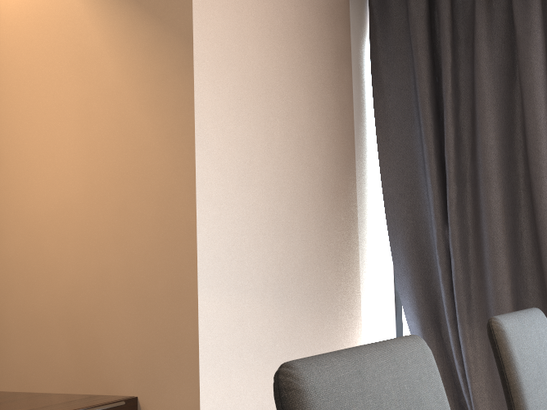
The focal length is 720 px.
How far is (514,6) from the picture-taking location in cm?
350

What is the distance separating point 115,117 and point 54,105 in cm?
32

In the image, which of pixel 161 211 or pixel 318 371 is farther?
pixel 161 211

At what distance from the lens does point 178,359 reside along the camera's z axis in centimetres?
245

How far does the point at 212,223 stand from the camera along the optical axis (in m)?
2.53

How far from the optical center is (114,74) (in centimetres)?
271

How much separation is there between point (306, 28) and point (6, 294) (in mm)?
1643

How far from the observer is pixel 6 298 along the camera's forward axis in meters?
2.94

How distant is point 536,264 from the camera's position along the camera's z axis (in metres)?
3.39

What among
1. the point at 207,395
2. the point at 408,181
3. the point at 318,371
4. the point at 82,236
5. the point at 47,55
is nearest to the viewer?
the point at 318,371

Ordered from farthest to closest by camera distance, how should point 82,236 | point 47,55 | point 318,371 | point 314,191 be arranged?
point 314,191, point 47,55, point 82,236, point 318,371

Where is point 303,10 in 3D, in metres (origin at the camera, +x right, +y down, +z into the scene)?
(0.14, -0.87, 3.26)

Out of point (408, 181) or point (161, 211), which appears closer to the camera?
point (161, 211)

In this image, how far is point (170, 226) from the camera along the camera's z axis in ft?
8.23

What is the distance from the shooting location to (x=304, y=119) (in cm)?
318

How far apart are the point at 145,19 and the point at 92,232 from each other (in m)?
0.78

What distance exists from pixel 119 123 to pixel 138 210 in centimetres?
33

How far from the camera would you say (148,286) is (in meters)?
2.55

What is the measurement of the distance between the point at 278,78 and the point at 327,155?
503 mm

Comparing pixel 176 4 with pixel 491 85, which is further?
pixel 491 85

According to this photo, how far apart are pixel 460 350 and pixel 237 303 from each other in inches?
57.0

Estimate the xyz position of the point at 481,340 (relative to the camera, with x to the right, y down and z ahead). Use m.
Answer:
(1.01, 0.67, 3.42)

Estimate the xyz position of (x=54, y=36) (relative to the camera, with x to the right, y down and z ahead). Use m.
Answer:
(-0.80, -0.63, 2.90)
